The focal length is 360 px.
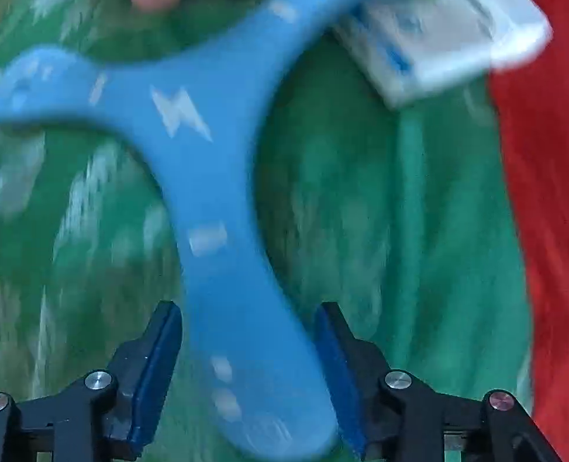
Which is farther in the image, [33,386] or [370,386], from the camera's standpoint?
[33,386]

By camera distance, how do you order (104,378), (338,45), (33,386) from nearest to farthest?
(104,378), (33,386), (338,45)

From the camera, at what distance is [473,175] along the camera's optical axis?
142mm

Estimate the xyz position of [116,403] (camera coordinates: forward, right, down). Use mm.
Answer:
(66, -36, 38)

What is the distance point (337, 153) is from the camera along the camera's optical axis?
0.479ft

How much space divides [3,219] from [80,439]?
0.132m

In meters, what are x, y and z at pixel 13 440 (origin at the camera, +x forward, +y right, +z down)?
(0.050, -0.055, 0.045)

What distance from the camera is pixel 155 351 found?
0.084 m

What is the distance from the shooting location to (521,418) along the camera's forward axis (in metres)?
0.059

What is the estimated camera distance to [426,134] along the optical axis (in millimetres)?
146

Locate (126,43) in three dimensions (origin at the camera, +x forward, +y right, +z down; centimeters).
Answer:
(16.6, -8.7, -10.4)

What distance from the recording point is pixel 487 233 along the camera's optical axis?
0.445 ft

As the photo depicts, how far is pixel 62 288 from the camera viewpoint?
0.129m

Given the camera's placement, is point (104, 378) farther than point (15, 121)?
No

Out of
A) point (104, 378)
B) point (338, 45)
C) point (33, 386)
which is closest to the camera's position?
point (104, 378)

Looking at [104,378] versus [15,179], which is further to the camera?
[15,179]

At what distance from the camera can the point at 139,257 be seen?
13.7 centimetres

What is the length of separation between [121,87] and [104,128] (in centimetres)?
2.1

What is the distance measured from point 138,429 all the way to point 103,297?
0.274 ft

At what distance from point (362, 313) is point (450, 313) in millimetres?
35

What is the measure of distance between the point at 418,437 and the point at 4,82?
0.785ft

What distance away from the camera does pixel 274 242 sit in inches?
5.46
